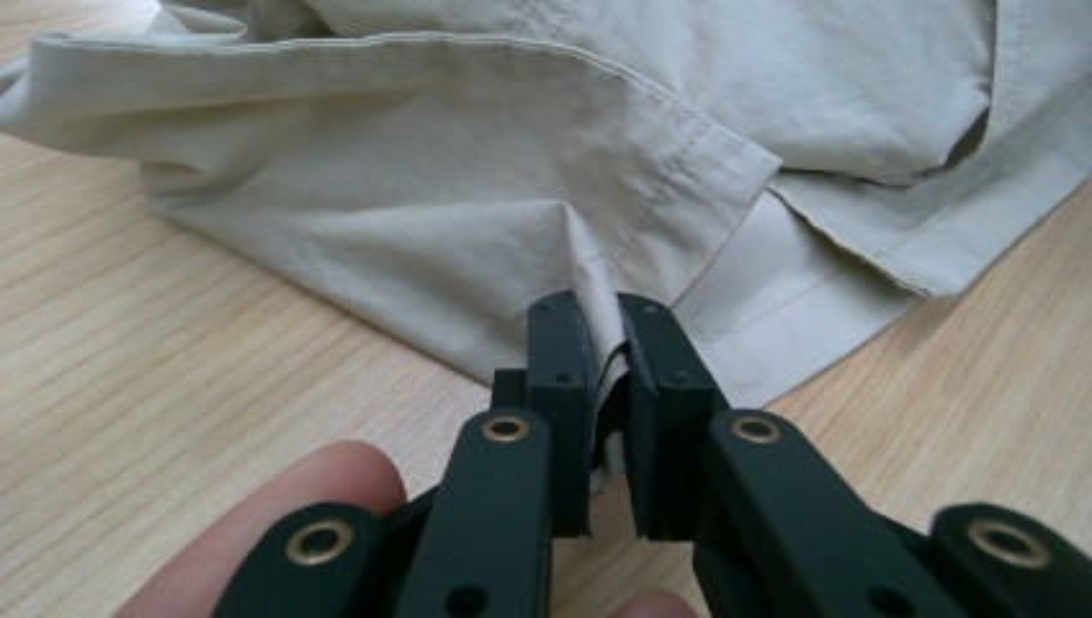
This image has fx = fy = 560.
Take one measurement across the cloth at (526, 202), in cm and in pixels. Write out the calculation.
Physical size ≈ 22.1 cm
Edge pixels: (150, 202), (1057, 202)
Apparent size = 1057 - 150 = 907 px
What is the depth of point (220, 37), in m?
0.108
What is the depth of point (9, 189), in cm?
13.6
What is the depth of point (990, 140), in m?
0.140
